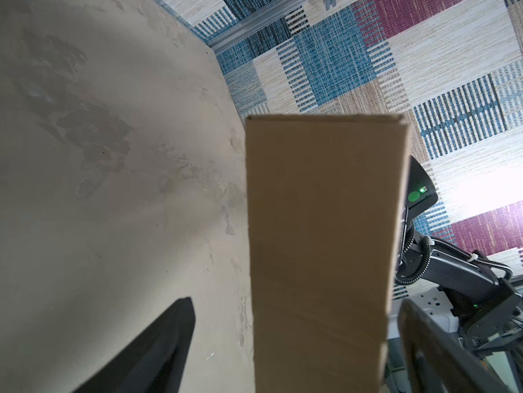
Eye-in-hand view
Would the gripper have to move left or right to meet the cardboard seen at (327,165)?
Right, I think.
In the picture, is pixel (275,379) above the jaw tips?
No.
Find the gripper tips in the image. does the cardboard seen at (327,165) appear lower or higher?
The cardboard seen at (327,165) is higher in the image.
